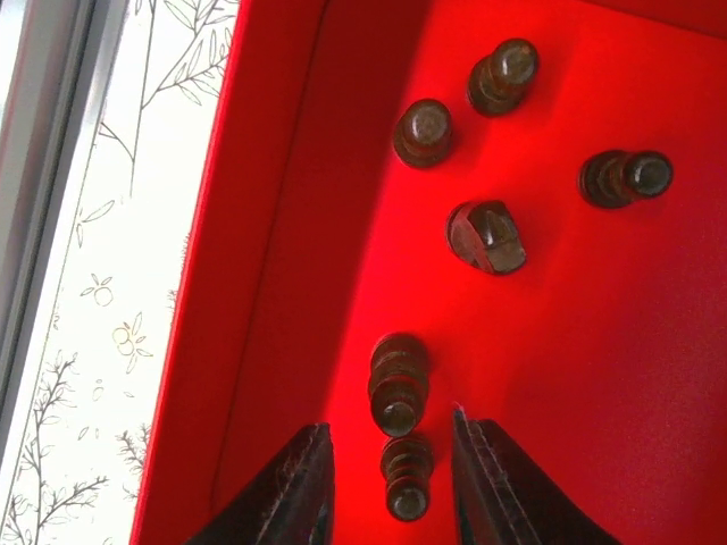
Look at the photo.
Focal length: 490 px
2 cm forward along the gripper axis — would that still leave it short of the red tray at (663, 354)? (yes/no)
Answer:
Yes
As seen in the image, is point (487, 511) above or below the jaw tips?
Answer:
In the image, point (487, 511) is below the jaw tips.
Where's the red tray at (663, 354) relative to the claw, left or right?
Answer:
Right, I think.
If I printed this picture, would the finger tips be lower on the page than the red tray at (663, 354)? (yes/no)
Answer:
Yes.
